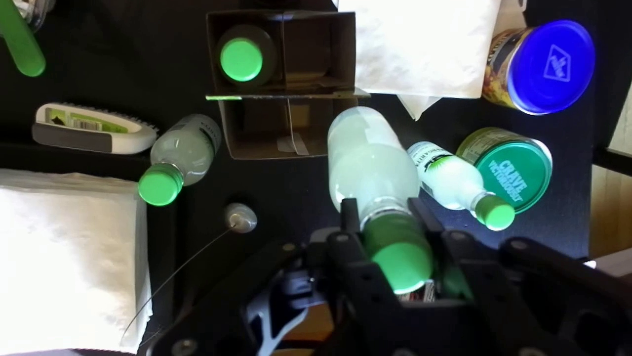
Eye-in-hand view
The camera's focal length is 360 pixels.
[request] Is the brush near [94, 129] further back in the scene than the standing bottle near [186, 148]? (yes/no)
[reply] Yes
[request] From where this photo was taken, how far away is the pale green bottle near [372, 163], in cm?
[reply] 17.8 centimeters
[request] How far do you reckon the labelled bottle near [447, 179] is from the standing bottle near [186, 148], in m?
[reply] 0.238 meters
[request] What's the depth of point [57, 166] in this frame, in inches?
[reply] 14.0 inches
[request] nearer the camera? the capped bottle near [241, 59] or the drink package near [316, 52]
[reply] The capped bottle
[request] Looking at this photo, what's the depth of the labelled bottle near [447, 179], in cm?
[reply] 34.7 centimeters
